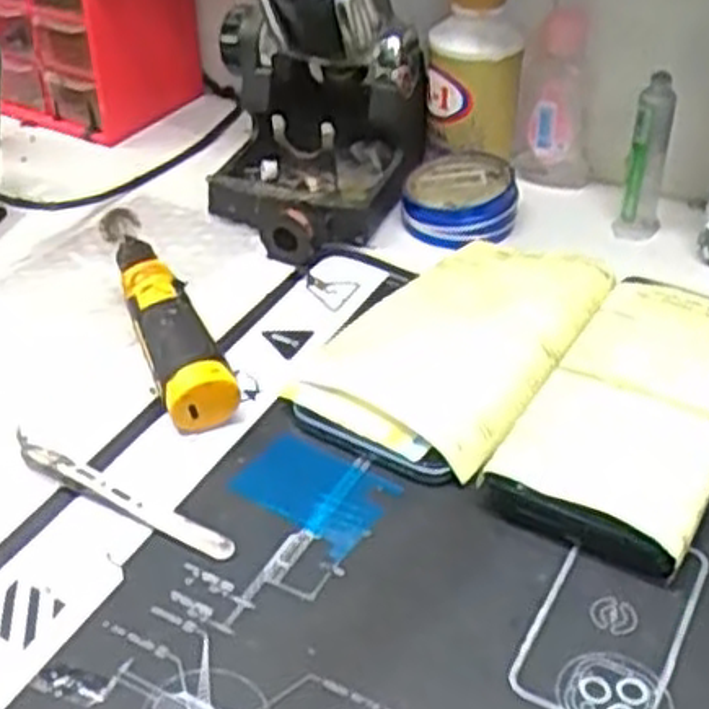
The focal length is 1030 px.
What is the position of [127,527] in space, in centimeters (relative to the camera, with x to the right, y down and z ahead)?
(-8.7, 6.7, 39.4)

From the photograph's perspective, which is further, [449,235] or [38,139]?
[38,139]

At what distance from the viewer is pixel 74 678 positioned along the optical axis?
343 millimetres

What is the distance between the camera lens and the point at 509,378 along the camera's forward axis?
1.434ft

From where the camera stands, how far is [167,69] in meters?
0.724

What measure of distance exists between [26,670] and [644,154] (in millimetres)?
385

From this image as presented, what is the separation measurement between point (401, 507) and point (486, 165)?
242mm

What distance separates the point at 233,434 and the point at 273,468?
32mm

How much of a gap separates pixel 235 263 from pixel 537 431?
0.675ft

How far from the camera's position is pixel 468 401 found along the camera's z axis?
0.428 meters

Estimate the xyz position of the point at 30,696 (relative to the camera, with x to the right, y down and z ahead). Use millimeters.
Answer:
(-107, 113, 338)

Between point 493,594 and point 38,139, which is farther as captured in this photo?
point 38,139

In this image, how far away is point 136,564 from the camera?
382 mm

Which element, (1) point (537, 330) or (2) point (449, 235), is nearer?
(1) point (537, 330)

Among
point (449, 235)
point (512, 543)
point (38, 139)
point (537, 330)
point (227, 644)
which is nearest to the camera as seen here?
point (227, 644)

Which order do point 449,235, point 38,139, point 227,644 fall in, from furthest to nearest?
point 38,139 → point 449,235 → point 227,644

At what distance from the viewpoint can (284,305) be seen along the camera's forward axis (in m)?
0.511

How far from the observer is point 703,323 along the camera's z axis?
0.461m

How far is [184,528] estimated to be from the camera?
1.293 feet

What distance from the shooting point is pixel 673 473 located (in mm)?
385

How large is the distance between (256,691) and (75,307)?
248 millimetres

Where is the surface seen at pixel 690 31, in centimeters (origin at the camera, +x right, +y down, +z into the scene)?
(18.1, -17.4, 56.1)

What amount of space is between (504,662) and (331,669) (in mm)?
58
